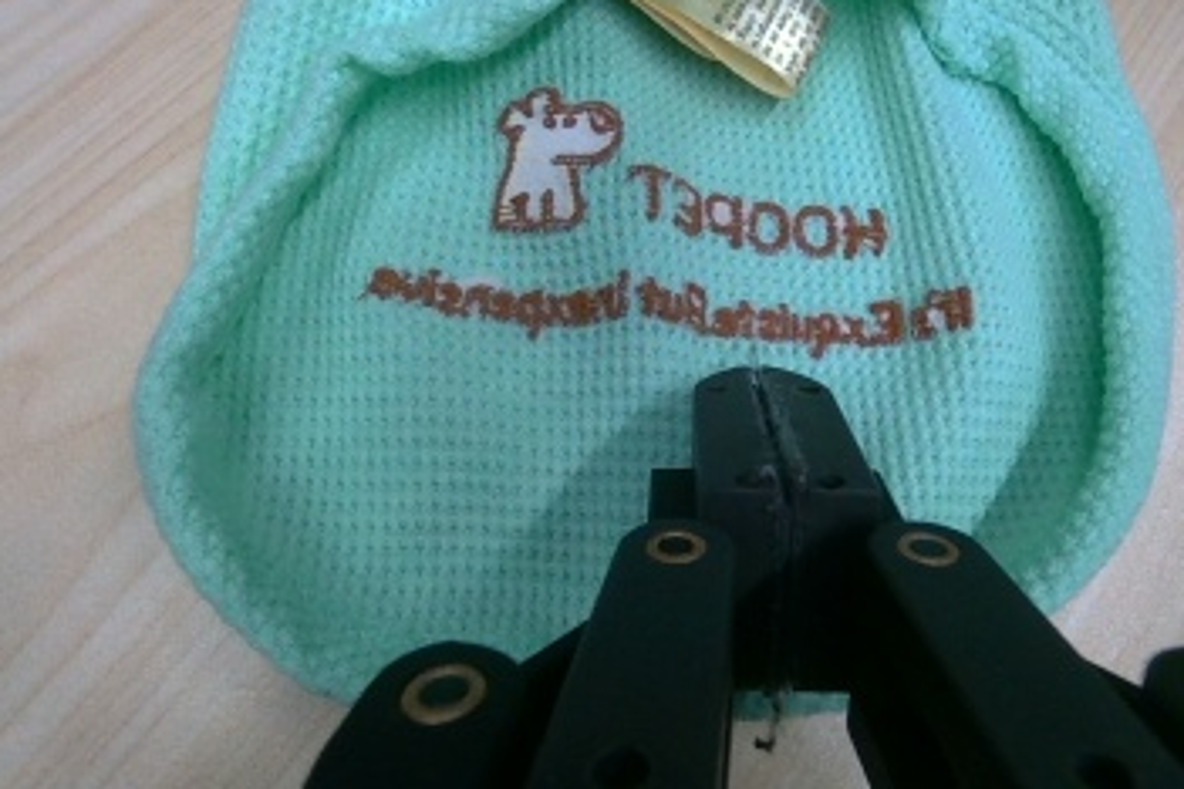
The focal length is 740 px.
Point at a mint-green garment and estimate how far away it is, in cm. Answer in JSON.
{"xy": [652, 335], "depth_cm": 10.6}
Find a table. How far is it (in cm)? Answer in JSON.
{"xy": [79, 183], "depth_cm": 11.7}
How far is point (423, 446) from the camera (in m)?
0.108
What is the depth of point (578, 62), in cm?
12.8
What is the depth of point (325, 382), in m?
0.099
